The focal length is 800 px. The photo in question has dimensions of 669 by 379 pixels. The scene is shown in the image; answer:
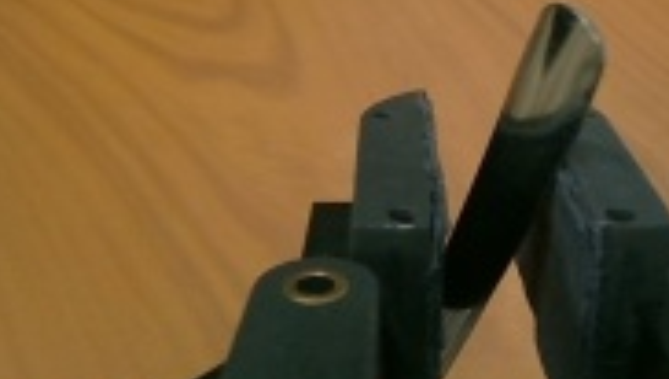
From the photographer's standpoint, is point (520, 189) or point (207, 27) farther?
point (207, 27)

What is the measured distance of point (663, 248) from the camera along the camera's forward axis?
2.93 inches

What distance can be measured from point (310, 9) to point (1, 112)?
0.112 m

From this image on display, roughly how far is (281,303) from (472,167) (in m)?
0.142

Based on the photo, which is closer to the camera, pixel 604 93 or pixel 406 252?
pixel 406 252

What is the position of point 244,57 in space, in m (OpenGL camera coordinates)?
(-0.028, 0.042, -0.251)

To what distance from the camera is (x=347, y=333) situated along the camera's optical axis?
2.57 inches

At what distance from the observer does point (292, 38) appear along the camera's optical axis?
0.812 feet

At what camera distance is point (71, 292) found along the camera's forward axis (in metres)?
0.234

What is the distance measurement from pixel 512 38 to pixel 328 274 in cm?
16.1

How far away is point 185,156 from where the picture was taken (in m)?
0.241

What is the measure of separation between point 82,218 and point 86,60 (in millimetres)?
62

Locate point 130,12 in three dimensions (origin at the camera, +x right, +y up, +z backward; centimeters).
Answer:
(-7.0, 6.2, -27.9)

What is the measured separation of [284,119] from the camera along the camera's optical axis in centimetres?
23.4

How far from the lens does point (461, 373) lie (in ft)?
0.601

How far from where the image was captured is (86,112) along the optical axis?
26.4cm

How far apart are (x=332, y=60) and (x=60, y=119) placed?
9.4 centimetres

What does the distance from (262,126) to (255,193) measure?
2.1cm

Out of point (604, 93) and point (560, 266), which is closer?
point (560, 266)

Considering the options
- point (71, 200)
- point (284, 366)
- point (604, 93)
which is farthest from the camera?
point (71, 200)

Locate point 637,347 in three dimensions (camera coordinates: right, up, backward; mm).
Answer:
(30, -15, -77)

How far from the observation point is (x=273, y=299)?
0.229ft

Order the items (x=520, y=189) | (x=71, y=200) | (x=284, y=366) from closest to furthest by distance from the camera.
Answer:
1. (x=284, y=366)
2. (x=520, y=189)
3. (x=71, y=200)
